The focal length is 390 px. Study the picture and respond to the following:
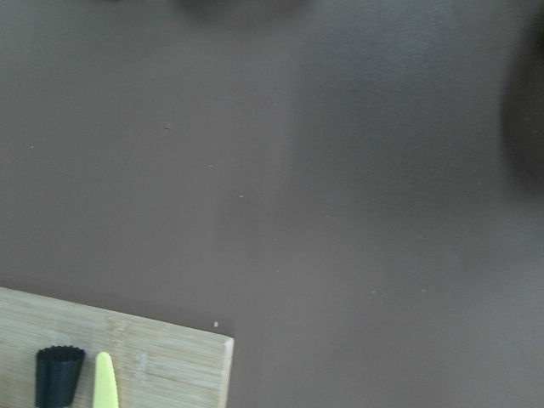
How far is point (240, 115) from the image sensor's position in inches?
12.20

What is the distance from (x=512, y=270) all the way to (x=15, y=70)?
1.448ft

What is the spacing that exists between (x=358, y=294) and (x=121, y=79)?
0.860 feet

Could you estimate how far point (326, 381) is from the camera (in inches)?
10.89

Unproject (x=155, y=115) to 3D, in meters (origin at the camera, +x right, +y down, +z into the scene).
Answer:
(-0.097, -0.073, 0.326)

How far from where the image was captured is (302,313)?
285mm

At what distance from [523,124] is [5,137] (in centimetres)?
42.3

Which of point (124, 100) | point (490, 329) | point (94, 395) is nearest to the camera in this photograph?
point (490, 329)

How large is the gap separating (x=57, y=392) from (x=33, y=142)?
211 mm

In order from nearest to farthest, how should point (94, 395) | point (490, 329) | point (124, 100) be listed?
point (490, 329) < point (94, 395) < point (124, 100)

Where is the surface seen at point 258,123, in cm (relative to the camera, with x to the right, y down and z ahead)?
(-1.1, -6.2, 30.6)

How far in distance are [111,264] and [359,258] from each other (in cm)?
19.8

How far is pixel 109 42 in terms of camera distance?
0.343m

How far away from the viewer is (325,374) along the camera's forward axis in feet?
0.909

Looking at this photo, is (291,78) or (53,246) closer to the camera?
(291,78)

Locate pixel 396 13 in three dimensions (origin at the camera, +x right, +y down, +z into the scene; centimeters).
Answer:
(9.2, -14.1, 29.1)

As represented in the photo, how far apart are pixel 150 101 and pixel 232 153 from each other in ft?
0.283

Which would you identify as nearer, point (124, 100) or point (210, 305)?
point (210, 305)

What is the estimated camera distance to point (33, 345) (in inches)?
12.20

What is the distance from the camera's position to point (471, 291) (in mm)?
262

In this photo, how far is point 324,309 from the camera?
282 millimetres

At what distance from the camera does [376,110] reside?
28.8cm
